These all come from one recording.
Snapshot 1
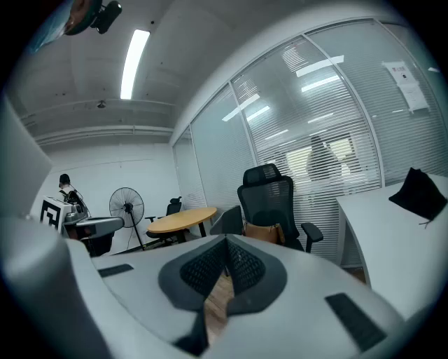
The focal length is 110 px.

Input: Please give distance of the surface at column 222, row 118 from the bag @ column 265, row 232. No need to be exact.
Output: About 5 feet
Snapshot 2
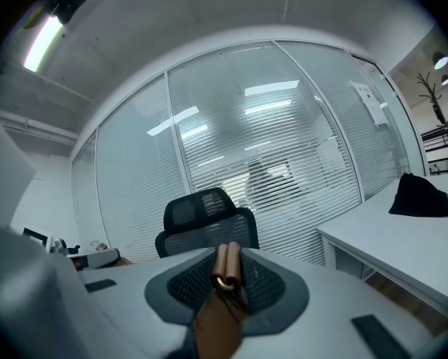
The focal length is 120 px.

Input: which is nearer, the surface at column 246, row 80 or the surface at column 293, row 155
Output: The surface at column 293, row 155
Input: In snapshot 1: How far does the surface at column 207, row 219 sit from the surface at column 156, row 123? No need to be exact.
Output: About 10 feet
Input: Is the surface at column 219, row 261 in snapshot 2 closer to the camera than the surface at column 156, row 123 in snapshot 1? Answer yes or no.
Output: Yes
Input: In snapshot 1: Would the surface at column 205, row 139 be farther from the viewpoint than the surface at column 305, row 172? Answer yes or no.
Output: Yes
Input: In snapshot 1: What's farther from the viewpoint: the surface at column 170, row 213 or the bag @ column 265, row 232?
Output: The surface at column 170, row 213
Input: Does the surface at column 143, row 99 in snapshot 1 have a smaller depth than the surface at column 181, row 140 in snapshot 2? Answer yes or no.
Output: No
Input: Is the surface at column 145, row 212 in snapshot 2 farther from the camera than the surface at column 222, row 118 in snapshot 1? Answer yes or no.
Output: No
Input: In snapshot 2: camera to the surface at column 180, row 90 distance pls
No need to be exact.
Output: About 3 feet
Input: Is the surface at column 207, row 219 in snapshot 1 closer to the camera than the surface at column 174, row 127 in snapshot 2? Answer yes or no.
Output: No
